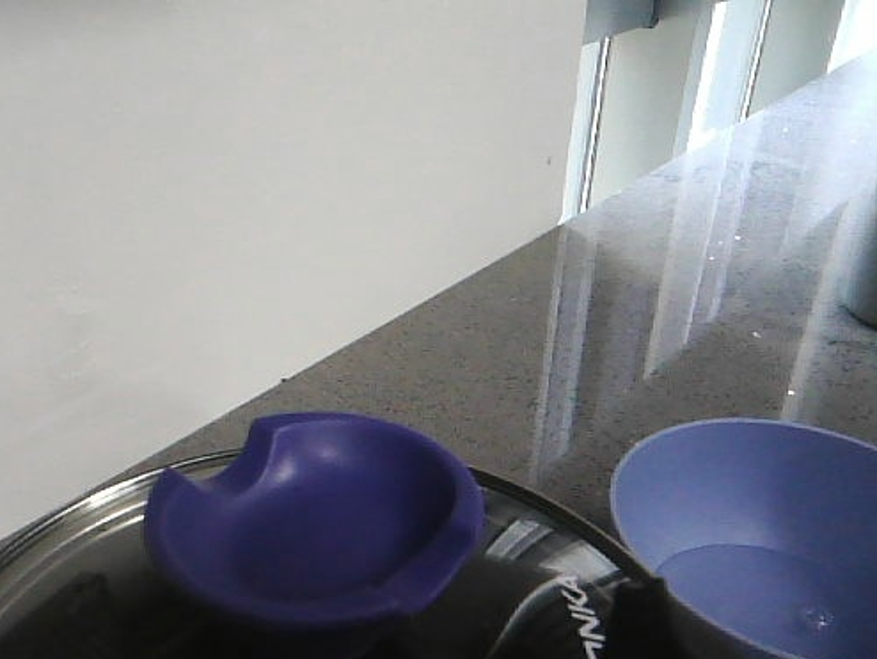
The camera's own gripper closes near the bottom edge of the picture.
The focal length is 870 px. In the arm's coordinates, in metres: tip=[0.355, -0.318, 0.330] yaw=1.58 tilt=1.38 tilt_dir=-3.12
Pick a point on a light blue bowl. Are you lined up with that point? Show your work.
Light blue bowl: pixel (789, 531)
Going straight down, the gripper lands: below the picture
Offset right in the picture: about 0.194 m
Offset up in the picture: about 0.230 m
Picture right, in the arm's axes = (cos(yaw), sin(yaw)) = (cos(1.58), sin(1.58)) = (-0.009, 1.000)
Picture up, in the arm's axes = (-sin(yaw), cos(yaw)) = (-1.000, -0.009)
Move = offset right * picture right + offset up * picture up = 0.194 * (-0.009, 1.000) + 0.230 * (-1.000, -0.009) = (-0.232, 0.192) m
Goal = tip + move = (0.355, -0.318) + (-0.232, 0.192) = (0.123, -0.126) m
Distance to move = sqrt((-0.232)^2 + 0.192^2) = 0.301 m
Lined up (within 0.02 m)? 0.301 >= 0.02, so no
